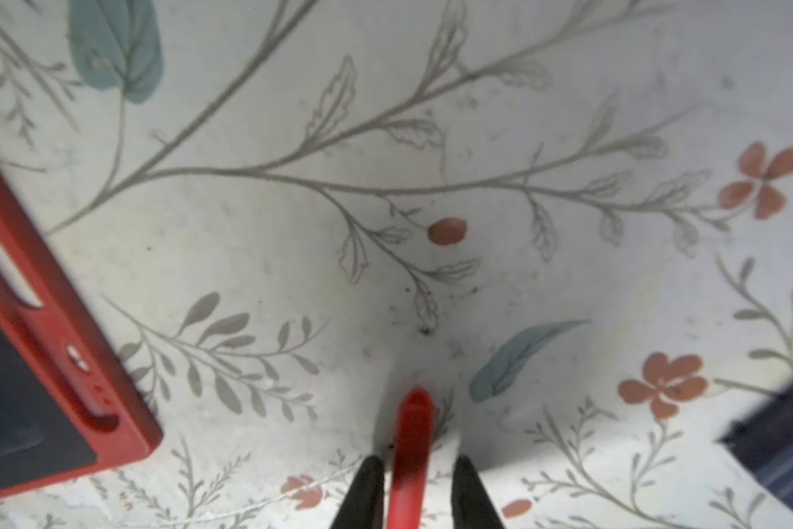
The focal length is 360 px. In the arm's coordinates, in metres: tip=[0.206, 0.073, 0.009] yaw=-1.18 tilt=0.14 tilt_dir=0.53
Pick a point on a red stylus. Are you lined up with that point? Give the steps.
Red stylus: at (416, 416)
Going straight down, the gripper lands at: (422, 477)
Error right in the image ≈ -0.001 m
Error up in the image ≈ 0.019 m
Image right, in the arm's axes = (cos(yaw), sin(yaw)) = (cos(-1.18), sin(-1.18)) = (0.381, -0.925)
Image up, in the arm's axes = (-sin(yaw), cos(yaw)) = (0.925, 0.381)
Move = error right × image right + error up × image up = -0.001 × (0.381, -0.925) + 0.019 × (0.925, 0.381) = (0.017, 0.008) m
Goal = tip + move = (0.206, 0.073) + (0.017, 0.008) = (0.223, 0.081) m
Distance to move = √(0.017² + 0.008²) = 0.019 m
Lined up (within 0.02 m)? 0.019 < 0.02, so yes
